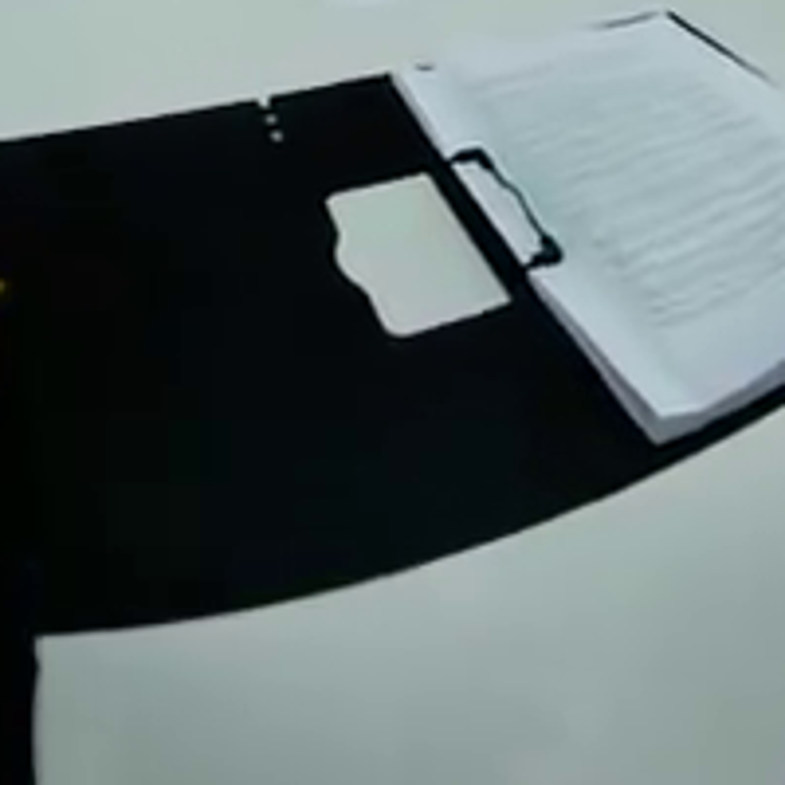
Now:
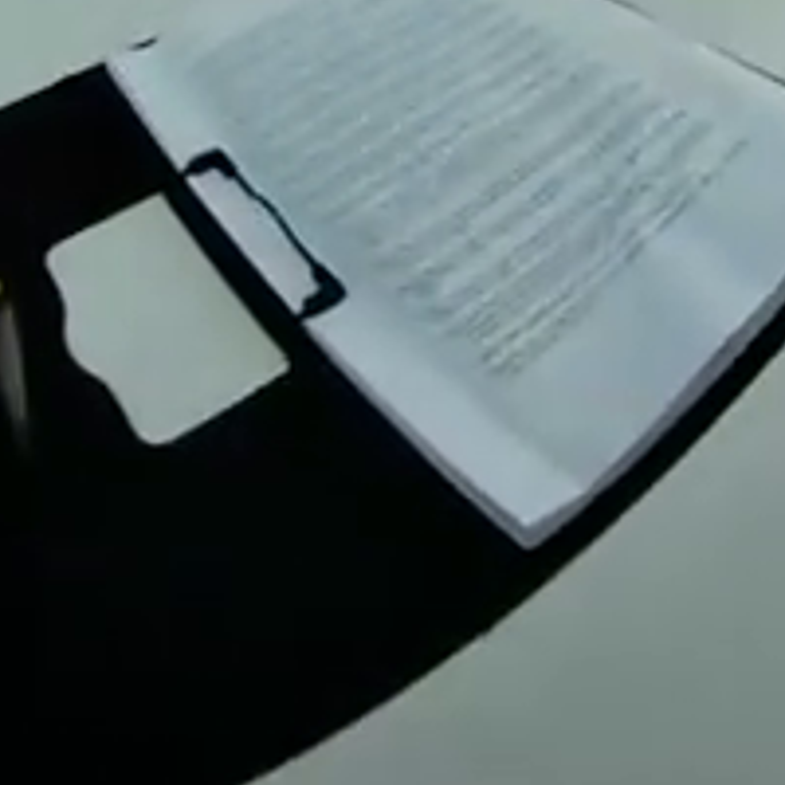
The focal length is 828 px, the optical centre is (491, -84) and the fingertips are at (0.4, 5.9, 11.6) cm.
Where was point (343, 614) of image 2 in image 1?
[512, 466]
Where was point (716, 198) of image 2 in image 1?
out of view
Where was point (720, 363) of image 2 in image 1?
out of view
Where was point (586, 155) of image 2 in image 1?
[756, 197]
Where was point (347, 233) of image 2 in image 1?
[568, 218]
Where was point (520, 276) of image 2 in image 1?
[691, 267]
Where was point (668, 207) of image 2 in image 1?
out of view
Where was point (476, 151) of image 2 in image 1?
[675, 180]
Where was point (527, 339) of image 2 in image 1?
[687, 308]
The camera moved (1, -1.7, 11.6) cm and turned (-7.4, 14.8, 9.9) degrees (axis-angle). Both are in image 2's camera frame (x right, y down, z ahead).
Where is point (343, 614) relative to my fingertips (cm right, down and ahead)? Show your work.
Same point in image 1: (512, 466)
Lens distortion: too large to triangulate
Estimated depth ≈ 15.9 cm
Right of the camera ≈ -4.0 cm
Down from the camera ≈ 18.6 cm
From the fingertips = (right, down, depth) - fingertips = (-4.0, 18.6, 15.9) - (0.4, 5.9, 11.6) = (-4.4, 12.7, 4.3) cm
Between the fingers? no
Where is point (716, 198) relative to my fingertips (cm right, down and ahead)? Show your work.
Same point in image 1: out of view, so can't triangulate
Estimated depth ≈ 27.9 cm
Right of the camera ≈ 8.1 cm
Down from the camera ≈ 10.2 cm
From the fingertips = (right, down, depth) - fingertips = (8.1, 10.2, 27.9) - (0.4, 5.9, 11.6) = (7.7, 4.3, 16.3) cm
Between the fingers? no
